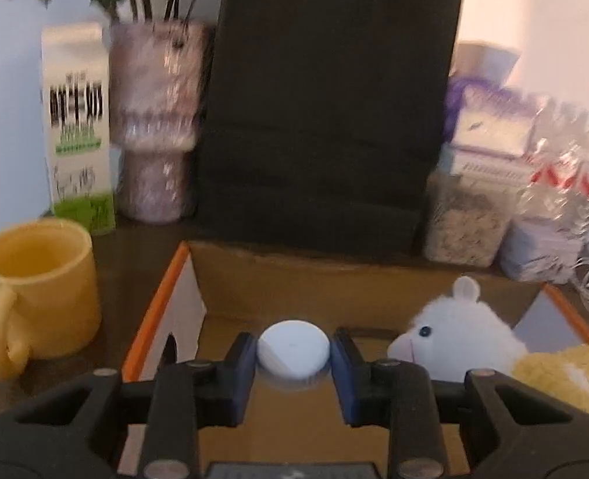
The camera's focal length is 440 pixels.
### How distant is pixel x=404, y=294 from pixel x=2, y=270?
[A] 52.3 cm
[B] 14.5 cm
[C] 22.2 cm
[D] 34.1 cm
[D] 34.1 cm

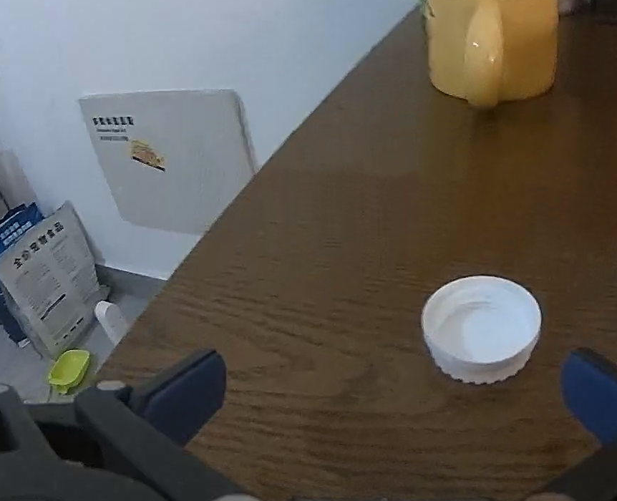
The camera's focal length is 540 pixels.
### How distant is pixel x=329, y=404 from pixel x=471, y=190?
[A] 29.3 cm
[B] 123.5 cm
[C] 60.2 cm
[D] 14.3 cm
[D] 14.3 cm

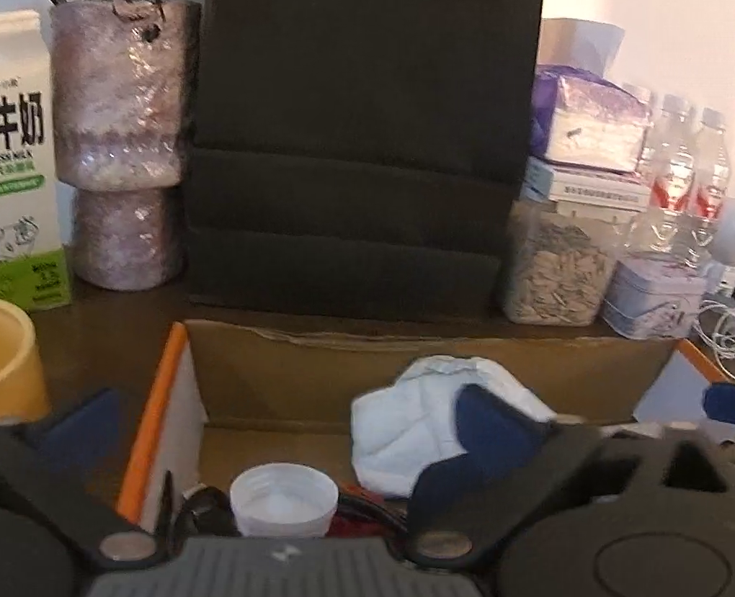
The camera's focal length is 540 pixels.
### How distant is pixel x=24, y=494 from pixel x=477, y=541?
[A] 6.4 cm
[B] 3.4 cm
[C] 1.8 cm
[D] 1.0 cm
[A] 6.4 cm

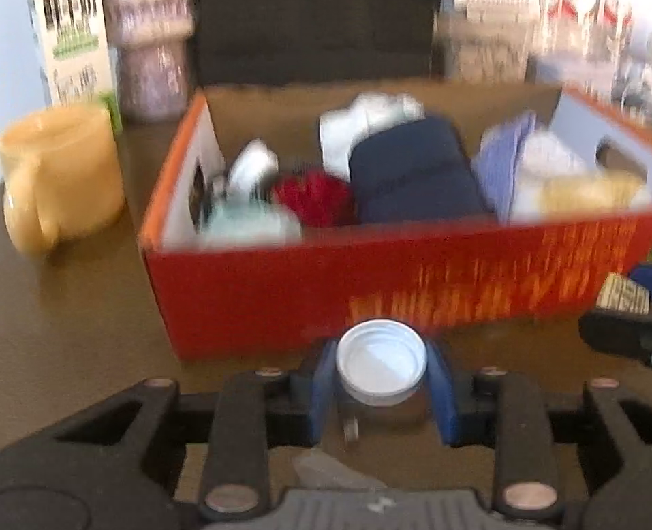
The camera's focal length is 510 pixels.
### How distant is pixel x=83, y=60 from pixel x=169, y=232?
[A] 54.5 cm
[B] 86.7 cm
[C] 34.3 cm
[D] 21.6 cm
[C] 34.3 cm

